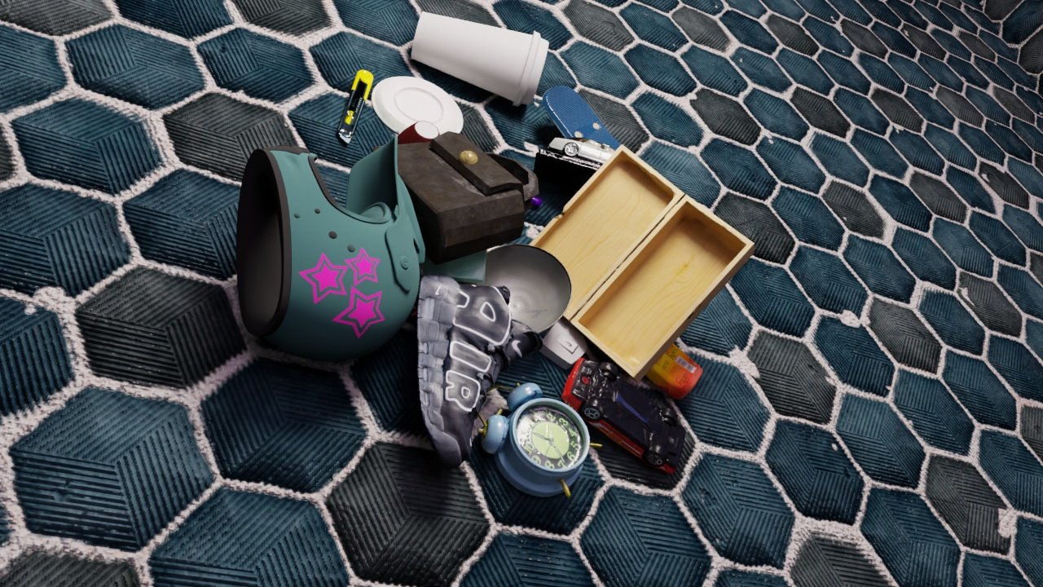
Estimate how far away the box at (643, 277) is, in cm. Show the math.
Edge pixels: (690, 196), (573, 325)
Real size across the line of sight ≈ 24.9 cm
Apparent size = √((690 − 573)² + (325 − 196)²) = 174 px
Focal length ≈ 750 px
Depth = focal length × real size ÷ apparent size = 750 × 24.9 ÷ 174 = 107.3 cm
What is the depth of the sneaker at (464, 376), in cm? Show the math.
Edge pixels: (449, 277), (449, 465)
Real size across the line of sight ≈ 22.7 cm
Apparent size = 465 − 277 = 188 px
Depth = focal length × real size ÷ apparent size = 750 × 22.7 ÷ 188 = 90.6 cm
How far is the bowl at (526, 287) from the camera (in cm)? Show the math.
Edge pixels: (534, 247), (534, 332)
Real size across the line of sight ≈ 11.8 cm
Apparent size = 332 − 247 = 85 px
Depth = focal length × real size ÷ apparent size = 750 × 11.8 ÷ 85 = 104.1 cm
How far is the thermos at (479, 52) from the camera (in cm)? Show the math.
Edge pixels: (413, 39), (542, 72)
Real size across the line of sight ≈ 23.3 cm
Apparent size = √((542 − 413)² + (72 − 39)²) = 133 px
Depth = focal length × real size ÷ apparent size = 750 × 23.3 ÷ 133 = 131.4 cm
